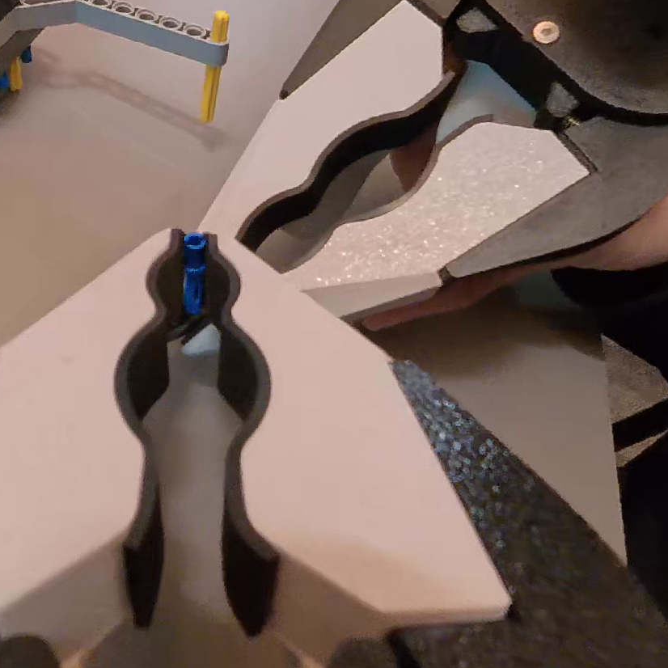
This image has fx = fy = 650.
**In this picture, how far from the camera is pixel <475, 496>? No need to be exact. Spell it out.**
eight centimetres

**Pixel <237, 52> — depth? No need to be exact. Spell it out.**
twenty-seven centimetres

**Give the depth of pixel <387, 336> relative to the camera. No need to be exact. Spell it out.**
twenty-three centimetres

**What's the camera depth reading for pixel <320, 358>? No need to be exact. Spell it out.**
ten centimetres

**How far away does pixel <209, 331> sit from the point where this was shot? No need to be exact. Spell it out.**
seventeen centimetres

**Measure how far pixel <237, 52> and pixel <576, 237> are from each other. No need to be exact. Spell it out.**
eighteen centimetres

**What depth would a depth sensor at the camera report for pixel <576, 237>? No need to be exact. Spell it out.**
sixteen centimetres

